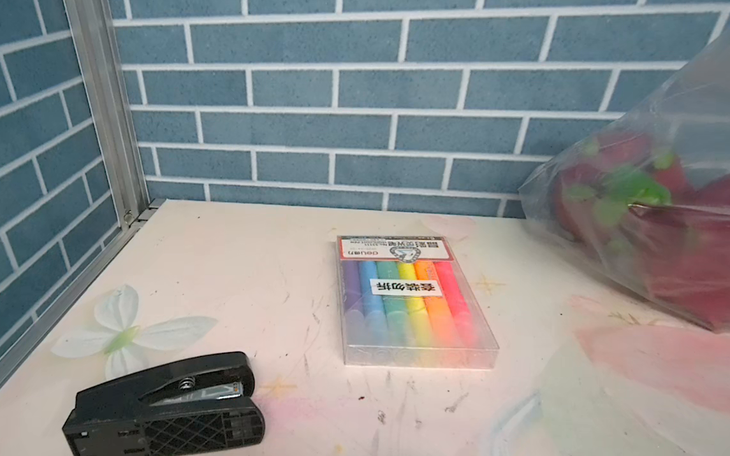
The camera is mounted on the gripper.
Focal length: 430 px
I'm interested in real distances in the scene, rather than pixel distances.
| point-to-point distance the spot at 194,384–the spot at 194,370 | 0.3 inches |
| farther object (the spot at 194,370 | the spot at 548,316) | the spot at 548,316 |
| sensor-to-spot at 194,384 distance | 8.9 inches |
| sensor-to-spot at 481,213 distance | 20.4 inches |
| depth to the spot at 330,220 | 17.9 inches |
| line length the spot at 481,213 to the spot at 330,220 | 6.9 inches |
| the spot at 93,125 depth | 16.8 inches |
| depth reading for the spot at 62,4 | 14.7 inches |
